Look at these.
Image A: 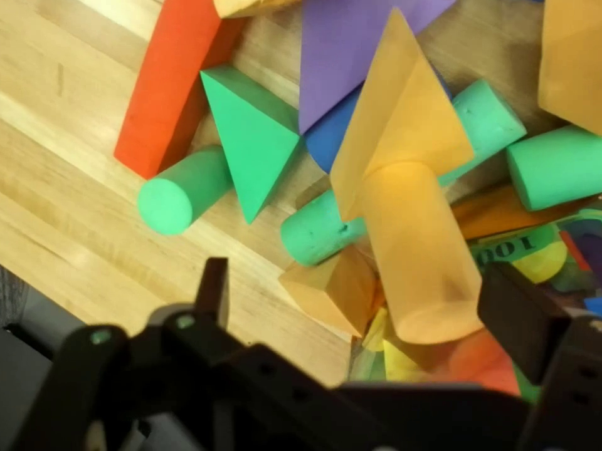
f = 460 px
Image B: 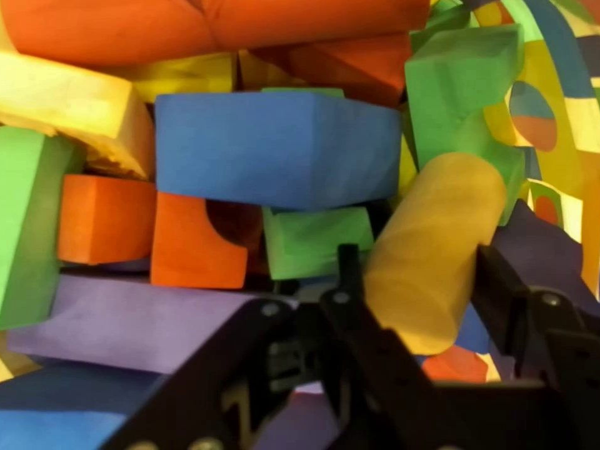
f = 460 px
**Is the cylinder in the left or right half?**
right

